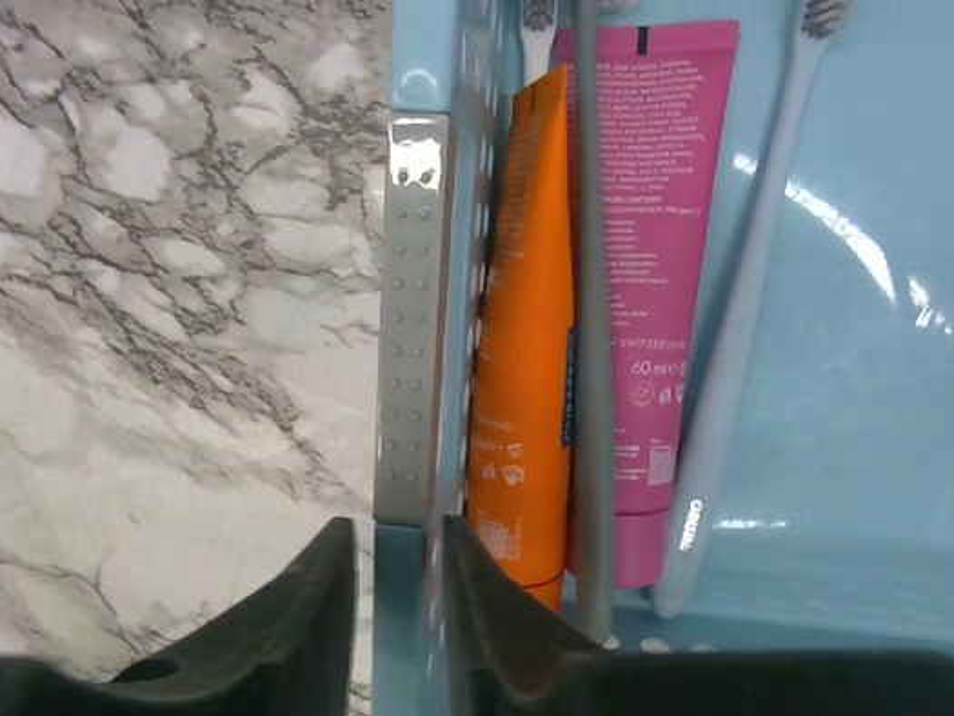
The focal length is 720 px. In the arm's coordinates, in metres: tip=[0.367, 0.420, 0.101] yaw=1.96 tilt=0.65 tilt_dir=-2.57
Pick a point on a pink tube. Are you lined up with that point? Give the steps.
Pink tube: at (665, 73)
Where the gripper would land if it went straight down: (399, 534)
Error right in the picture ≈ 0.061 m
Error up in the picture ≈ 0.103 m
Picture right, in the arm's axes = (cos(yaw), sin(yaw)) = (cos(1.96), sin(1.96)) = (-0.379, 0.925)
Picture up, in the arm's axes = (-sin(yaw), cos(yaw)) = (-0.925, -0.379)
Move = error right × picture right + error up × picture up = 0.061 × (-0.379, 0.925) + 0.103 × (-0.925, -0.379) = (-0.118, 0.017) m
Target = tip + move = (0.367, 0.420) + (-0.118, 0.017) = (0.249, 0.437) m
Distance to move = √((-0.118)² + 0.017²) = 0.119 m
Lined up (within 0.02 m)? 0.119 ≥ 0.02, so no
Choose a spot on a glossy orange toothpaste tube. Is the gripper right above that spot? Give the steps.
Glossy orange toothpaste tube: at (520, 417)
Where the gripper would land if it went straight down: (399, 534)
Error right in the picture ≈ 0.025 m
Error up in the picture ≈ 0.018 m
Picture right, in the arm's axes = (cos(yaw), sin(yaw)) = (cos(1.96), sin(1.96)) = (-0.379, 0.925)
Picture up, in the arm's axes = (-sin(yaw), cos(yaw)) = (-0.925, -0.379)
Move = error right × picture right + error up × picture up = 0.025 × (-0.379, 0.925) + 0.018 × (-0.925, -0.379) = (-0.026, 0.016) m
Target = tip + move = (0.367, 0.420) + (-0.026, 0.016) = (0.341, 0.436) m
Distance to move = √((-0.026)² + 0.016²) = 0.031 m
Lined up (within 0.02 m)? 0.031 ≥ 0.02, so no
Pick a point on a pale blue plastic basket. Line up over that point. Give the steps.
Pale blue plastic basket: at (860, 517)
Where the gripper would land if it went straight down: (399, 534)
Error right in the picture ≈ 0.127 m
Error up in the picture ≈ -0.021 m, after correcting for the viewing angle (in raw pixels, the point is above the landing spot)
Picture right, in the arm's axes = (cos(yaw), sin(yaw)) = (cos(1.96), sin(1.96)) = (-0.379, 0.925)
Picture up, in the arm's axes = (-sin(yaw), cos(yaw)) = (-0.925, -0.379)
Move = error right × picture right + error up × picture up = 0.127 × (-0.379, 0.925) + (-0.021) × (-0.925, -0.379) = (-0.029, 0.125) m
Target = tip + move = (0.367, 0.420) + (-0.029, 0.125) = (0.338, 0.545) m
Distance to move = √((-0.029)² + 0.125²) = 0.128 m
Lined up before the move (within 0.02 m)? 0.128 ≥ 0.02, so no
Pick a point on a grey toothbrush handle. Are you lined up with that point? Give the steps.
Grey toothbrush handle: at (718, 404)
Where the gripper would land if it went straight down: (399, 534)
Error right in the picture ≈ 0.081 m
Error up in the picture ≈ 0.015 m
Picture right, in the arm's axes = (cos(yaw), sin(yaw)) = (cos(1.96), sin(1.96)) = (-0.379, 0.925)
Picture up, in the arm's axes = (-sin(yaw), cos(yaw)) = (-0.925, -0.379)
Move = error right × picture right + error up × picture up = 0.081 × (-0.379, 0.925) + 0.015 × (-0.925, -0.379) = (-0.045, 0.069) m
Target = tip + move = (0.367, 0.420) + (-0.045, 0.069) = (0.322, 0.489) m
Distance to move = √((-0.045)² + 0.069²) = 0.082 m
Lined up (within 0.02 m)? 0.082 ≥ 0.02, so no
